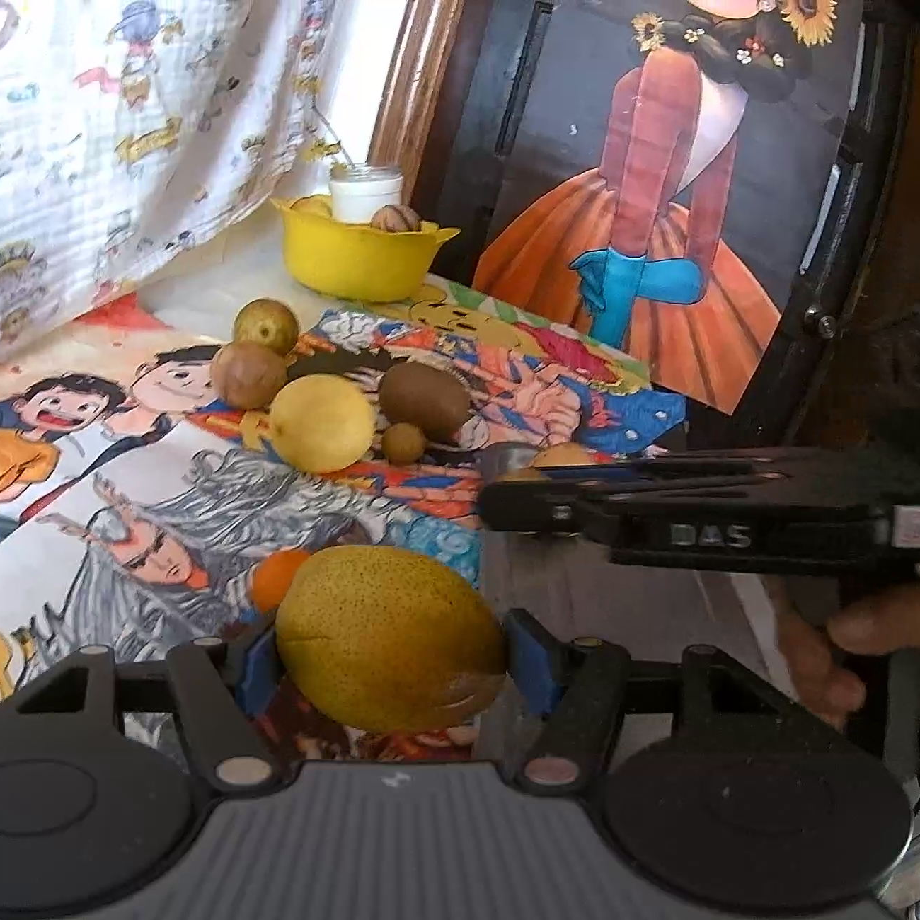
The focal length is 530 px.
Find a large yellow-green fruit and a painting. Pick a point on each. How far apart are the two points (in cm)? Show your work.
Large yellow-green fruit: at (387, 637), depth: about 11.9 cm
Painting: at (663, 213), depth: about 73.8 cm
Difference across the image: about 69.9 cm
Depth difference = 73.8 - 11.9 = 61.9 cm
Straight-line distance = sqrt(difference across the image^2 + depth difference^2) = sqrt(69.9^2 + 61.9^2) = 93.4 cm
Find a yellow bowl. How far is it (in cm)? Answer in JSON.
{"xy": [359, 259], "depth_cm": 50.8}
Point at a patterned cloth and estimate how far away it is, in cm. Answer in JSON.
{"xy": [40, 142], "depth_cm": 19.6}
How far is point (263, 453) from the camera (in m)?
0.298
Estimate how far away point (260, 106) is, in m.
0.396
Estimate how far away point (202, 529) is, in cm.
22.7
